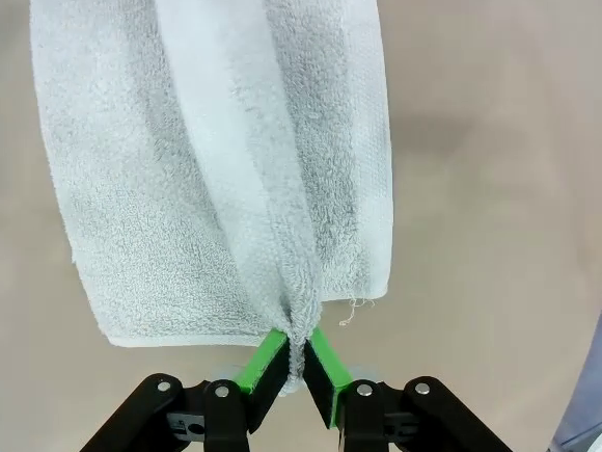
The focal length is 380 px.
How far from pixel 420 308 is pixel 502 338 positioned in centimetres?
7.8

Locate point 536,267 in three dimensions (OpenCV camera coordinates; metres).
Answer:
(0.155, 0.026, 0.213)

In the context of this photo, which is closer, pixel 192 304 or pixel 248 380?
pixel 248 380

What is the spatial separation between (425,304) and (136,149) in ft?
0.589

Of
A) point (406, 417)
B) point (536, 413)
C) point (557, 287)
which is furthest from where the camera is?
point (536, 413)

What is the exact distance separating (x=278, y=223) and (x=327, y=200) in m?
0.033

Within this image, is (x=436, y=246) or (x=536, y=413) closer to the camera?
(x=436, y=246)

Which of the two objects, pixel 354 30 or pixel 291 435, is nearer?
pixel 354 30

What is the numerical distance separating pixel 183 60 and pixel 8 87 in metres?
0.108

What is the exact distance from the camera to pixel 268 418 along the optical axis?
235mm

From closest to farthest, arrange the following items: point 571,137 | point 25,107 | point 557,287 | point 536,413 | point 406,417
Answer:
1. point 406,417
2. point 25,107
3. point 571,137
4. point 557,287
5. point 536,413

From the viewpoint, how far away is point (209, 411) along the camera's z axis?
88mm

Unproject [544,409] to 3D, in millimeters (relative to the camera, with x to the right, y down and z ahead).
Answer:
(232, 171, 272)

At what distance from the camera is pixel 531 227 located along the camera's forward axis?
203 millimetres

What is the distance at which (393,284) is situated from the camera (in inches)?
8.09

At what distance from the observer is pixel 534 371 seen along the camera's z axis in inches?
9.78

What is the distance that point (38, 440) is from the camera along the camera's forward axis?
0.236 metres

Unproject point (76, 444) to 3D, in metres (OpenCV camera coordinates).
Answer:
(-0.190, 0.183, 0.238)

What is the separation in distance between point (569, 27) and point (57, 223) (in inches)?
12.59

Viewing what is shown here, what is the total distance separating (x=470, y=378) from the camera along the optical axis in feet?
0.788

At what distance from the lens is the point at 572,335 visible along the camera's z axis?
24.1 cm

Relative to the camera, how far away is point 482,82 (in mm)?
172
